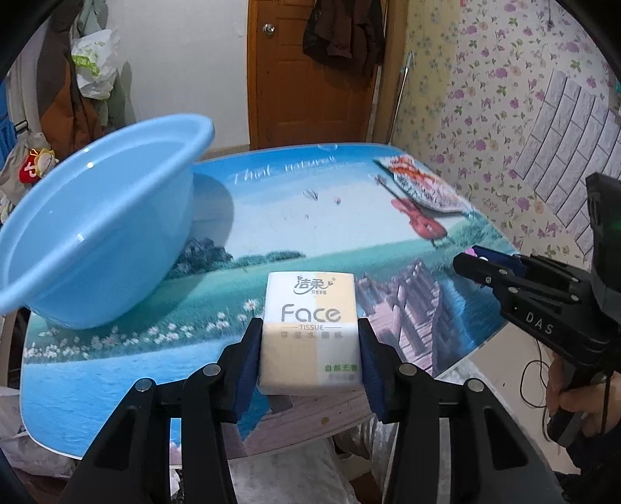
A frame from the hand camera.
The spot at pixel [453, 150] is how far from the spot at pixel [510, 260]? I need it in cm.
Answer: 126.6 cm
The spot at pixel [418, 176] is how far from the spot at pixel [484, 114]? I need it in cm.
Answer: 103.9 cm
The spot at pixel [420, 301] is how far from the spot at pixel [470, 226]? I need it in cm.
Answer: 15.2 cm
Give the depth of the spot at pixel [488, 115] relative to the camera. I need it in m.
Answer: 0.740 m
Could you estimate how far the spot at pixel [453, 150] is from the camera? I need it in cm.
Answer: 105.0 cm
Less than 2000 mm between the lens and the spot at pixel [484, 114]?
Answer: yes
